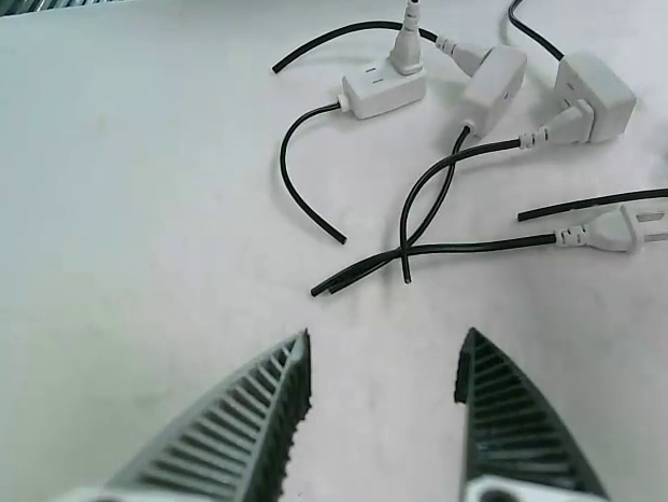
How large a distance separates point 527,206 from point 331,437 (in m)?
0.158

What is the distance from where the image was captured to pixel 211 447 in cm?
8.8

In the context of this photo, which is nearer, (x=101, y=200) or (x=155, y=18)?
(x=101, y=200)

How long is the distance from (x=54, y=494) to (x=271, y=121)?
0.239 m

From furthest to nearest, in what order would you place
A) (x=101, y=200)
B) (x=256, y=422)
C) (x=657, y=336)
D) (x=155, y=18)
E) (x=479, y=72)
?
(x=155, y=18)
(x=101, y=200)
(x=479, y=72)
(x=657, y=336)
(x=256, y=422)

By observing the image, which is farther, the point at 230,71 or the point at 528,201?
the point at 230,71

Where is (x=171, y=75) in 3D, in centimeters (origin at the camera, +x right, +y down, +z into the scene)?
(-12.1, -13.0, 36.6)

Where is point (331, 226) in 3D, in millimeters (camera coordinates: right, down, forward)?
(-1, -13, 269)

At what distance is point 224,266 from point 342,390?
97mm

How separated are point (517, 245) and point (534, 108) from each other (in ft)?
0.342

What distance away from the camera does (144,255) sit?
28.3 cm

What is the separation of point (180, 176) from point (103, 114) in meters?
0.094

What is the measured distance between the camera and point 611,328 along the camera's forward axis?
0.223 meters

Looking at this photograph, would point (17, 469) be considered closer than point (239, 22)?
Yes

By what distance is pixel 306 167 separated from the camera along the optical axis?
30.0cm

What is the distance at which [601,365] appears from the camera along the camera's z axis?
0.215 metres

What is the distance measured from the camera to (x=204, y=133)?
32.9 cm

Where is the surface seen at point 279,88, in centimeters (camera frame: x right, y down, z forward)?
(-3.8, -11.3, 34.2)

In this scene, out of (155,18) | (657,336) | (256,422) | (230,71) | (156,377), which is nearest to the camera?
(256,422)

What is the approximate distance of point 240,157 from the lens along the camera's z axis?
313 mm

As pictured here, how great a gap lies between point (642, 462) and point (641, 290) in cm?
7.9

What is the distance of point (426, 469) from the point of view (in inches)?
8.03

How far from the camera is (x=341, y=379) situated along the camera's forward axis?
229mm
